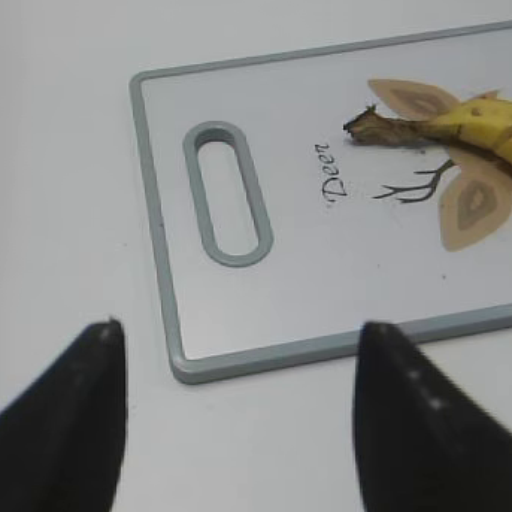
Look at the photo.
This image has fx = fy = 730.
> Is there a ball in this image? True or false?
False.
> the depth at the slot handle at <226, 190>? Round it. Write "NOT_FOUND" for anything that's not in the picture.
Roughly 44 cm.
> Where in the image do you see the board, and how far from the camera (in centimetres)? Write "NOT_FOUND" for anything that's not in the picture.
<194, 361>, 36 cm
